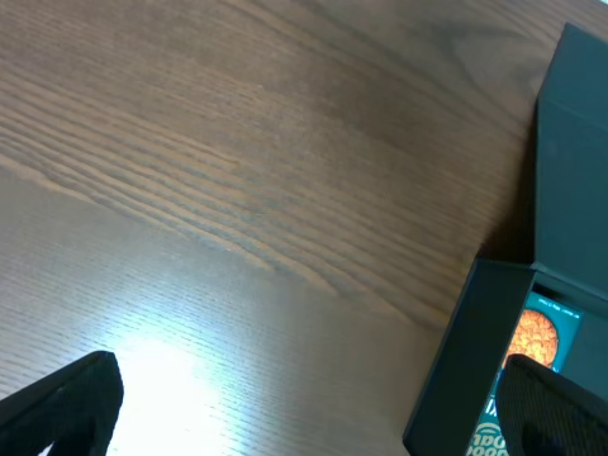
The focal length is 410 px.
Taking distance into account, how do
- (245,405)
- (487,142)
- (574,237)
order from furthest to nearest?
1. (487,142)
2. (245,405)
3. (574,237)

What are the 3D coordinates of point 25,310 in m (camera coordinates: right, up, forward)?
(-0.229, -0.068, 0.337)

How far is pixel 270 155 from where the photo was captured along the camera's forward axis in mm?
359

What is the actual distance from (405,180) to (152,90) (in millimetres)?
233

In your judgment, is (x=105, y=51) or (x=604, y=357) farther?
(x=604, y=357)

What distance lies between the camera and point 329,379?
36.6cm

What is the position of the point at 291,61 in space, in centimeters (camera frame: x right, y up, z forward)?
(-1.0, 14.6, 36.0)

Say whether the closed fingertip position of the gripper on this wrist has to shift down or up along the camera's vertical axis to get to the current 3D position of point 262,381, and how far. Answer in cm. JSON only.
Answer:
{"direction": "down", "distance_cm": 10.1}

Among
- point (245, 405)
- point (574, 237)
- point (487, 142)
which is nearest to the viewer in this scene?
point (574, 237)

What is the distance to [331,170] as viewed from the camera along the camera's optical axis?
1.196 ft

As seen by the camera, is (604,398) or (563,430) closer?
(563,430)

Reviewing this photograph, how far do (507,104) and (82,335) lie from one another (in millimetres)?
430

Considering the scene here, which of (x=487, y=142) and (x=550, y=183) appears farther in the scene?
(x=487, y=142)

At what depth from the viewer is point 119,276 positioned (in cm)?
34.5

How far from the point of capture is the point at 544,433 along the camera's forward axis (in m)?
0.077

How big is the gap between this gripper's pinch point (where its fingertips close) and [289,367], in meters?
0.282

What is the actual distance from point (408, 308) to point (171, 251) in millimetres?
215

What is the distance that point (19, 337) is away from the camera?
33.6 cm

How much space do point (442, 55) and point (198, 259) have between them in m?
0.287

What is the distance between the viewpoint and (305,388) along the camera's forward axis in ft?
1.194

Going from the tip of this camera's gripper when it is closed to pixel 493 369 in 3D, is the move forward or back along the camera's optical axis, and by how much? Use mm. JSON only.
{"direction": "forward", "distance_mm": 216}

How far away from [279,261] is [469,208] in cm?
18.2

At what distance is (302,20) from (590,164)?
0.289 meters

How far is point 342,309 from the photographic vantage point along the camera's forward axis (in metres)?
0.367

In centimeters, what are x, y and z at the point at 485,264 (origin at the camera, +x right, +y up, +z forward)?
(16.4, -3.2, 36.9)

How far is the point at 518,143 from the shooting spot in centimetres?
38.5

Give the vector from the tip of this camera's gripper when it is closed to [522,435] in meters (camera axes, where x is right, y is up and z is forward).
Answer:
(0.046, -0.009, -0.012)
